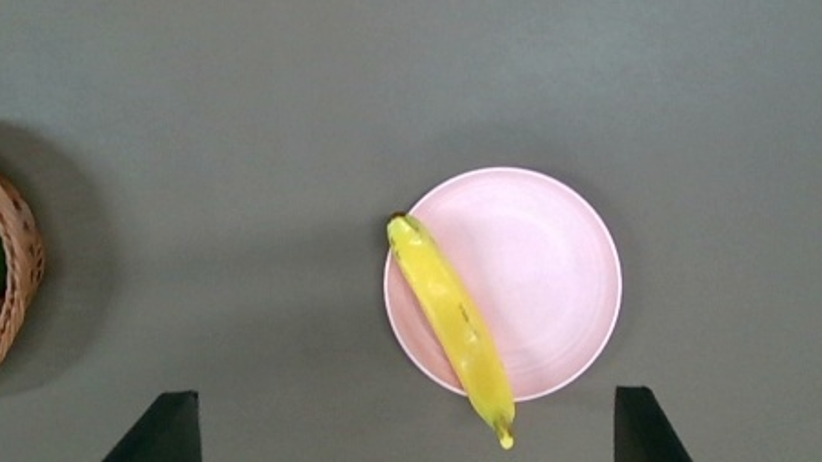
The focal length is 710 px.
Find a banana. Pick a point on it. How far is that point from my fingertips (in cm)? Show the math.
Where the fingertips would meet: pixel (407, 401), depth: about 16.4 cm
Banana: pixel (453, 322), depth: about 56.2 cm
Forward = object depth - fingertip depth = 56.2 - 16.4 = 39.8 cm
Right of the fingertips: about 1.1 cm
Down from the fingertips: about 8.2 cm
Total distance = sqrt(forward^2 + right^2 + down^2) = sqrt(39.8^2 + 1.1^2 + 8.2^2) = 40.7 cm
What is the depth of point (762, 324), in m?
0.598
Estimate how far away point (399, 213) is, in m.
0.598
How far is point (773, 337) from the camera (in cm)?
59.8
